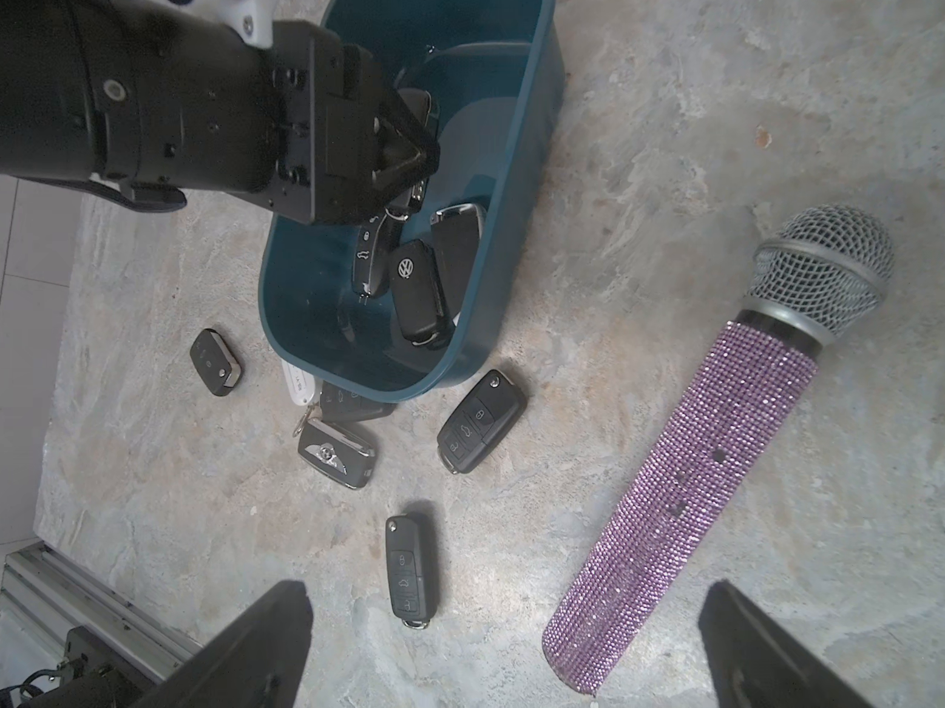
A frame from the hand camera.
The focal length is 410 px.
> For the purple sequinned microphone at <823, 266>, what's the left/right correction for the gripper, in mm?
126 millimetres to the right, more or less.
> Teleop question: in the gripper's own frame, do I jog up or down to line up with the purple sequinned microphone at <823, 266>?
Go up.
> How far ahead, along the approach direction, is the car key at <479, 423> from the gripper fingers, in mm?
Approximately 152 millimetres.
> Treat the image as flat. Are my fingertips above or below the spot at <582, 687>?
The fingertips appear above the spot at <582, 687> in the image.
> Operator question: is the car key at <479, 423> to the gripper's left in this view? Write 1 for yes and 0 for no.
1
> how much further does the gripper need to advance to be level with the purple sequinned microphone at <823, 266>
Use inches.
About 3.9 inches along the axis.
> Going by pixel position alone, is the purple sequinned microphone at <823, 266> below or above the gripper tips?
In the camera image, the purple sequinned microphone at <823, 266> is above the gripper tips.
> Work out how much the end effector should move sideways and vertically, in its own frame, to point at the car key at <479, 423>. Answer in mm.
Go 17 millimetres to the left and 61 millimetres down.
